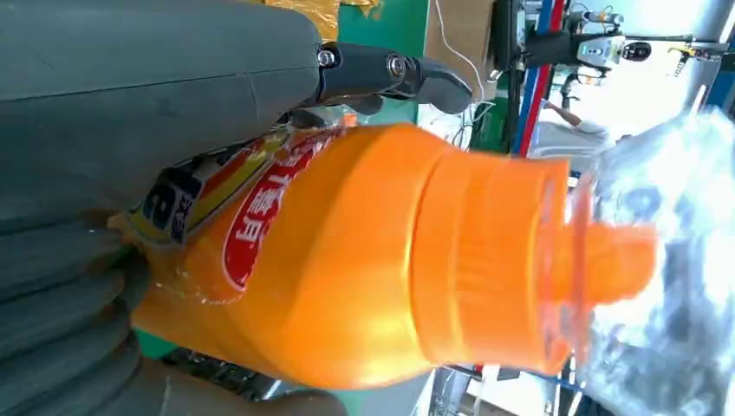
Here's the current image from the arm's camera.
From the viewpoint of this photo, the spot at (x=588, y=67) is 345 centimeters away.
